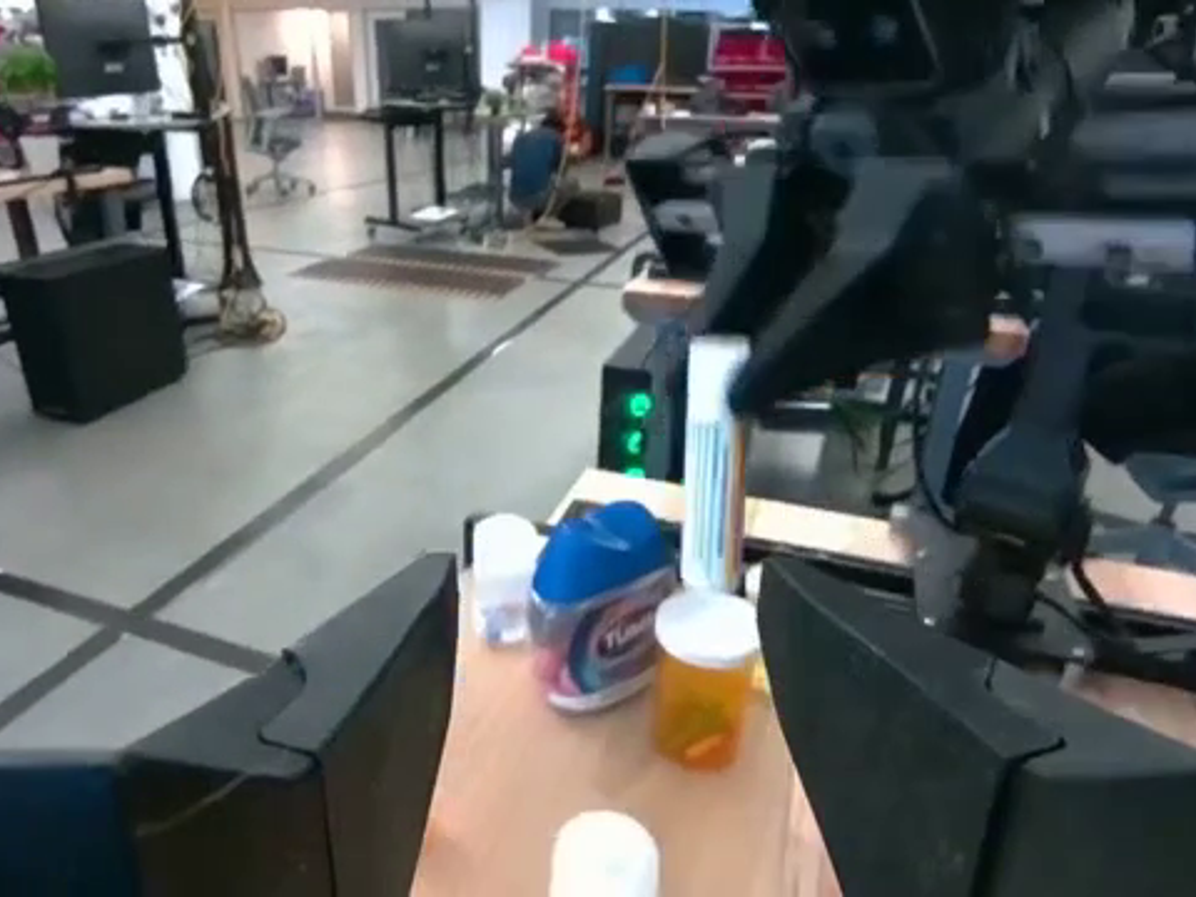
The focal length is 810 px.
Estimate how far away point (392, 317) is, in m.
4.175
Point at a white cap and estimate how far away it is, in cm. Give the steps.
Location: (604, 850)
Edges: (554, 854), (656, 854)
Apparent size = 656 - 554 = 102 px
Real size ≈ 3.1 cm
Depth = focal length · real size / apparent size = 810 · 3.1 / 102 = 24.6 cm
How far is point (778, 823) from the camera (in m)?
0.321
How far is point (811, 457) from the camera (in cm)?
263.9
